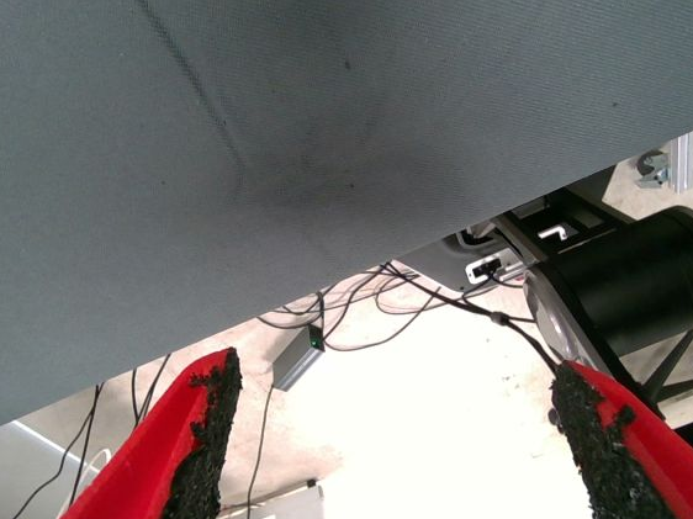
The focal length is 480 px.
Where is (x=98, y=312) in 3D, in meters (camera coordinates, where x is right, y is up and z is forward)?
(-0.104, -0.022, 0.202)

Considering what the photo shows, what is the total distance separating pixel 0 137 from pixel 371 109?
0.401ft

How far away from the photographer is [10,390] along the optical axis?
220 millimetres

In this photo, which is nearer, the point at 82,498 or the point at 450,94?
the point at 82,498

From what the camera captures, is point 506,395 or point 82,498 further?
point 506,395

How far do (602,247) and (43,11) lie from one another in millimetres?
497

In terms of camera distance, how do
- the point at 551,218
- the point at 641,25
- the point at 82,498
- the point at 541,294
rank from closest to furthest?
the point at 82,498
the point at 641,25
the point at 541,294
the point at 551,218

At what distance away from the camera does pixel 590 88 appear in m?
0.177

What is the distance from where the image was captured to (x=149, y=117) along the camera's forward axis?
15.8 cm

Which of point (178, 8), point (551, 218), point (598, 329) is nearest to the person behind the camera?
point (178, 8)

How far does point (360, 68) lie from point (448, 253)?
799 millimetres

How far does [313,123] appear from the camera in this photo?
169 millimetres

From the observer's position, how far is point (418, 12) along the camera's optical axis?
0.152m

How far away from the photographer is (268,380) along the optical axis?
151.5 cm

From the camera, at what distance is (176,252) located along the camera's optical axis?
0.624 feet

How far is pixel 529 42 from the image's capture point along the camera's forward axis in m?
0.163

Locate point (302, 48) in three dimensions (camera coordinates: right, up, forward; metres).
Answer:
(-0.014, 0.067, 0.153)

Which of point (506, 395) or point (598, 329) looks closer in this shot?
point (598, 329)

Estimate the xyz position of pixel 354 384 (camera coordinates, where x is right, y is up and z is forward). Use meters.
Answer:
(0.027, -0.411, 1.582)

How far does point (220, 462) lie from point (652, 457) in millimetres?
70

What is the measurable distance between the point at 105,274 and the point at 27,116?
6.5 centimetres

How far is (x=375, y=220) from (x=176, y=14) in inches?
3.95

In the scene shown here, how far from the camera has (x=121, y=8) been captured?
138mm
